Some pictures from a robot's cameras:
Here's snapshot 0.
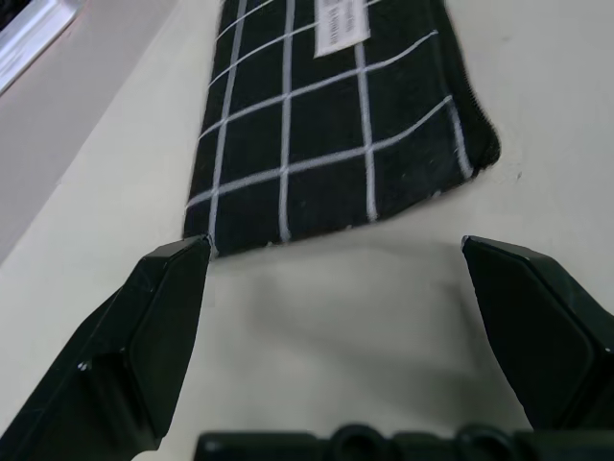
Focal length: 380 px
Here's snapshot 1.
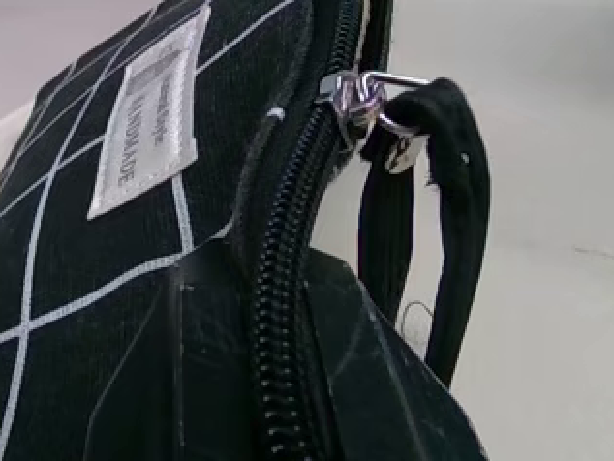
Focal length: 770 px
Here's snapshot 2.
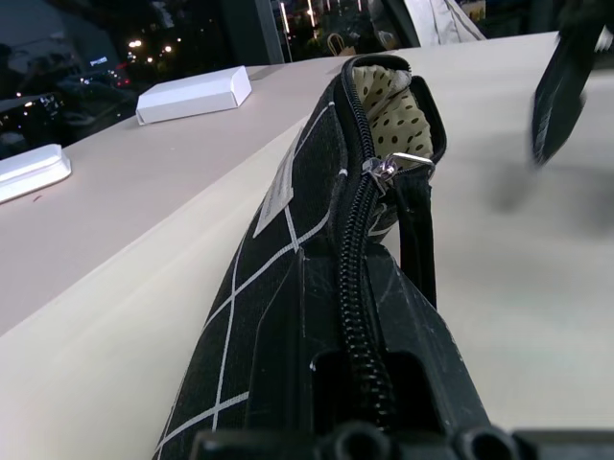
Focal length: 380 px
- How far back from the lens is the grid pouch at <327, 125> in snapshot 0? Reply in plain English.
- It's 147 mm away.
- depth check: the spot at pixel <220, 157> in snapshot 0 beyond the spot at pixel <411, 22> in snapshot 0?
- yes
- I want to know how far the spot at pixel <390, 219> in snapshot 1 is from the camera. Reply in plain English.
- 133 mm, roughly.
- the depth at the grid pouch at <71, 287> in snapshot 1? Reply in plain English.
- About 135 mm from the camera.
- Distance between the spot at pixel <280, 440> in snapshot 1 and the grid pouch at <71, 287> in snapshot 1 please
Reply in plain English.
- Around 82 mm.
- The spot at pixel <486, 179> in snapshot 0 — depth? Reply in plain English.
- It's about 120 mm away.
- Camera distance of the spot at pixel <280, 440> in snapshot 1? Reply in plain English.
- I'd estimate 64 mm.
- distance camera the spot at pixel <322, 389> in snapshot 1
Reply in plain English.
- Estimated at 69 mm.
